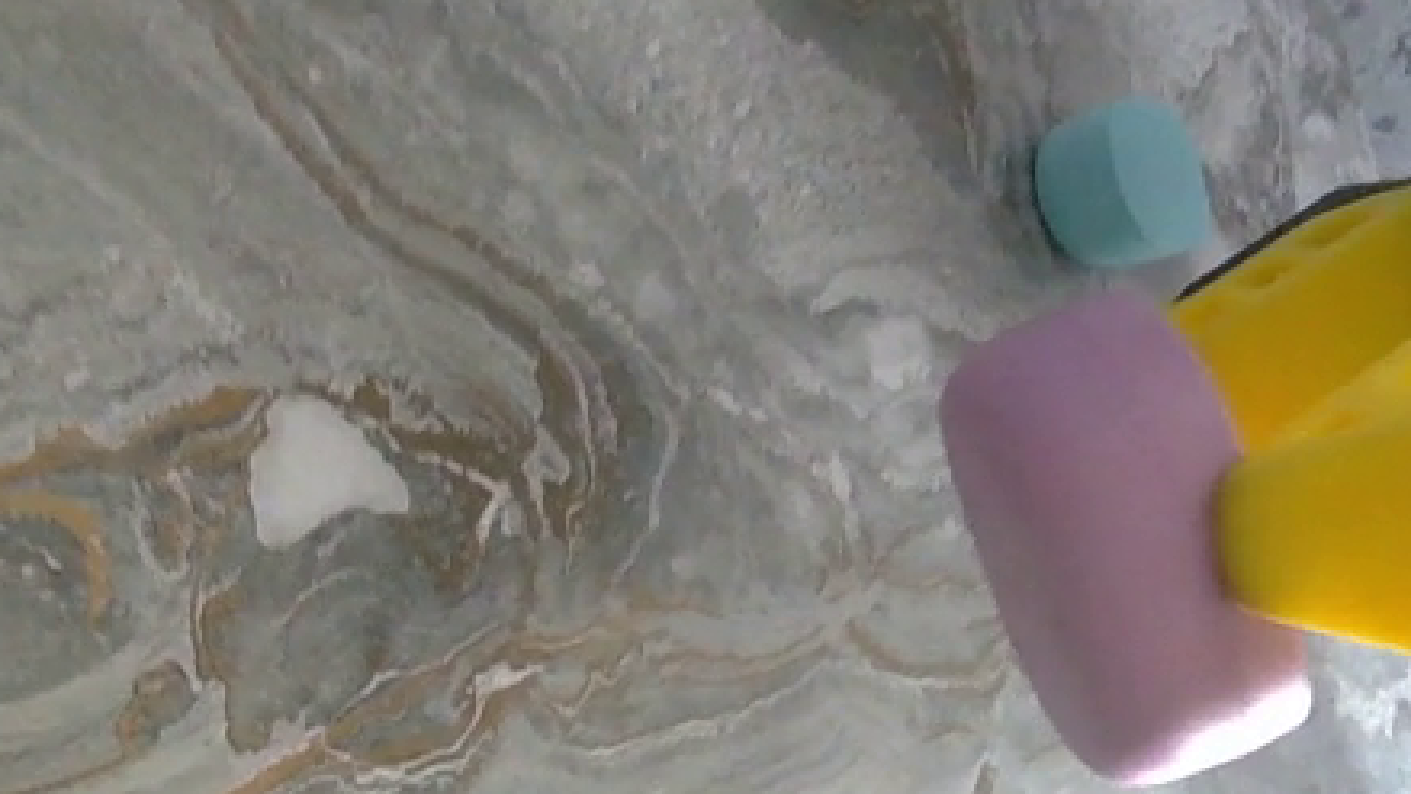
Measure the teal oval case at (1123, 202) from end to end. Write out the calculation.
Actual size ≈ 4.0 cm
Edge pixels: (1101, 108), (1138, 264)
Apparent size = √((1138 - 1101)² + (264 - 108)²) = 160 px
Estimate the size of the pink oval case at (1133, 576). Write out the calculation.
Actual size ≈ 5.4 cm
Edge pixels: (1046, 316), (1198, 771)
Apparent size = √((1198 - 1046)² + (771 - 316)²) = 480 px
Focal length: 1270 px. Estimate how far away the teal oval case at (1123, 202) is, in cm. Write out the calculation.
Distance from the camera = focal length · actual size / apparent size = 1270 · 4.0 / 160 = 31.8 cm
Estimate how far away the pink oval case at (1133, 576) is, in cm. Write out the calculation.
Distance from the camera = focal length · actual size / apparent size = 1270 · 5.4 / 480 = 14.3 cm
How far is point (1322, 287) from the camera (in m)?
0.174
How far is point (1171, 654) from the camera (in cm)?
13.5
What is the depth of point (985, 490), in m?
0.149
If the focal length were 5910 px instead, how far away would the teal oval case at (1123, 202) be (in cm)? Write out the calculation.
Distance from the camera = focal length · actual size / apparent size = 5910 · 4.0 / 160 = 147.8 cm
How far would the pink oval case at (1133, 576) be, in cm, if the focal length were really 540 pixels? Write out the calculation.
Distance from the camera = focal length · actual size / apparent size = 540 · 5.4 / 480 = 6.1 cm
